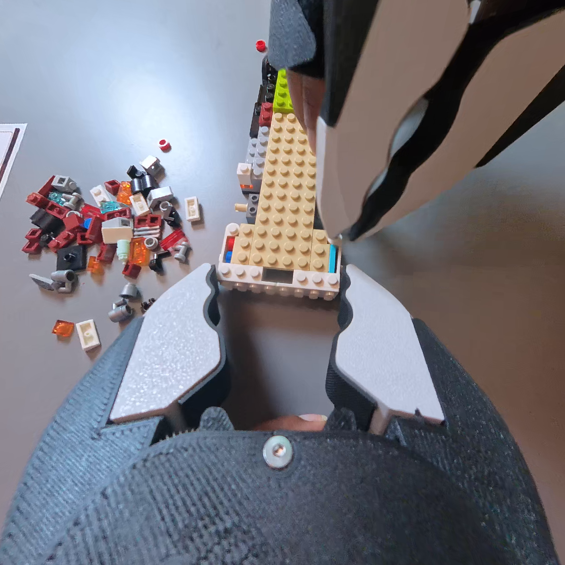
The camera's distance to the surface at column 39, row 85 comes out to 202 millimetres.
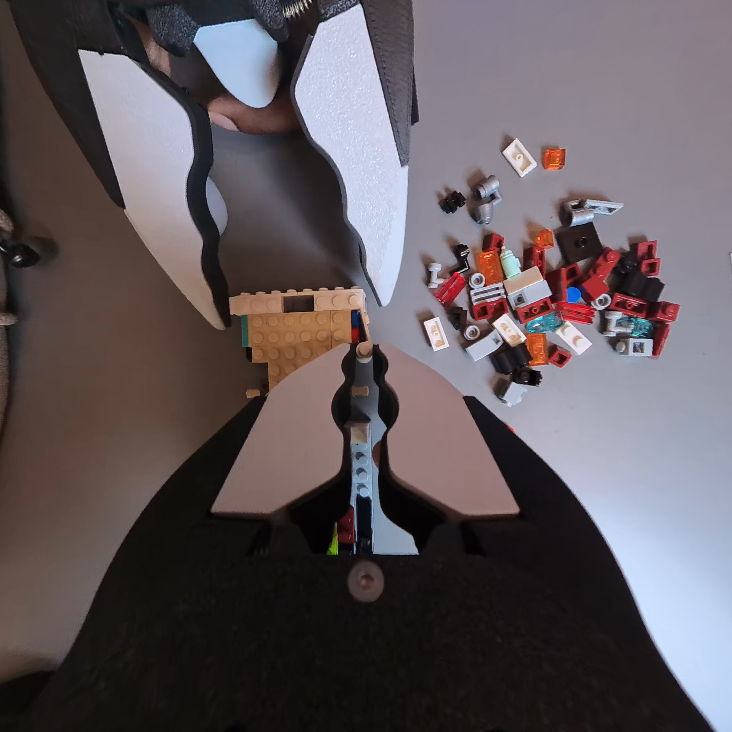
The camera's distance to the surface at column 650, row 517 comes out to 152 millimetres.
